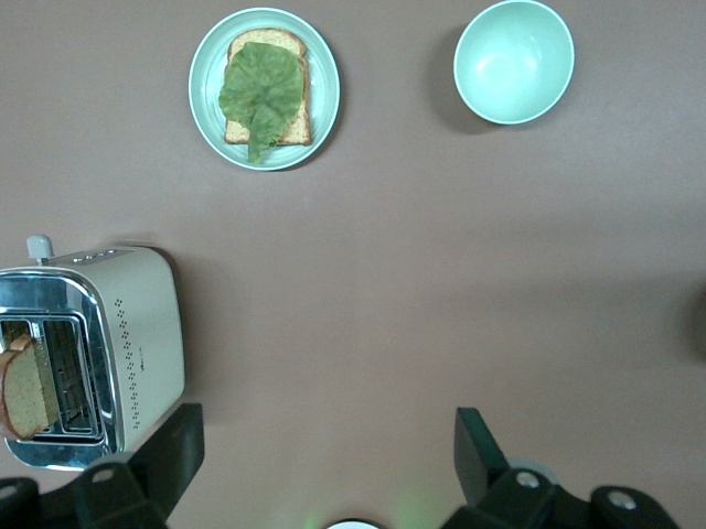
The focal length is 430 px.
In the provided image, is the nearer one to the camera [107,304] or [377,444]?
[107,304]

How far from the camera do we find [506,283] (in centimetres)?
59.5

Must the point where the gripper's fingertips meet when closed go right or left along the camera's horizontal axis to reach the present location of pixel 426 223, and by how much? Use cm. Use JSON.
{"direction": "right", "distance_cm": 10.6}

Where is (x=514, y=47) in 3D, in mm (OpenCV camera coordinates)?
(195, -274, 524)

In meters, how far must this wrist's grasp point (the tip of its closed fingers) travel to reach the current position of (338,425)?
0.53

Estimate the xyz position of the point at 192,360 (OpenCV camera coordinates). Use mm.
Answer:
(-255, 143, 662)

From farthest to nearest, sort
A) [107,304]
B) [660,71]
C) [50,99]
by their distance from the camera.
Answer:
[50,99] > [660,71] > [107,304]

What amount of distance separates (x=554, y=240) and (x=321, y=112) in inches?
14.02

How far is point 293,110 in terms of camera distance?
54.5 cm

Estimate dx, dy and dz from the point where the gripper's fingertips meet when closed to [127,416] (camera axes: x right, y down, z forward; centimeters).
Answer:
(-26.4, 11.4, 34.3)

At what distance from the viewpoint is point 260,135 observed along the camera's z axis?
0.55m

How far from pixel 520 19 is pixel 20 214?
0.74 meters

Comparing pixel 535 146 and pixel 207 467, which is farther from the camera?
pixel 207 467

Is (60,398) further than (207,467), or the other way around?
(207,467)

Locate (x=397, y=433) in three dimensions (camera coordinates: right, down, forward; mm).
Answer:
(63, 253, 656)

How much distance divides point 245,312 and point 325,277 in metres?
0.14

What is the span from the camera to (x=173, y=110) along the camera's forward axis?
0.59 metres

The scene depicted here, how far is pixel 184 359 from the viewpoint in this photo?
2.179 ft

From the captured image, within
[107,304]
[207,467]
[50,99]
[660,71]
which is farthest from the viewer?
[207,467]

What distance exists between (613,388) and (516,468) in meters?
0.61

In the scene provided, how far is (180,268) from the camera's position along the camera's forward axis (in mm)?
633

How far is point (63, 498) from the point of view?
10.3 centimetres

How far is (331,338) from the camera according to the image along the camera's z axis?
634 mm

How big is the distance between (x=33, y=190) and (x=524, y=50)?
710mm

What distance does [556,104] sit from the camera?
0.54 meters

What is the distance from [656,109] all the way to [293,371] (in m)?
0.60

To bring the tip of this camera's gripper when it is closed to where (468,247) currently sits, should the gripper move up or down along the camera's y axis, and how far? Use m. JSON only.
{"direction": "up", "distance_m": 0.092}
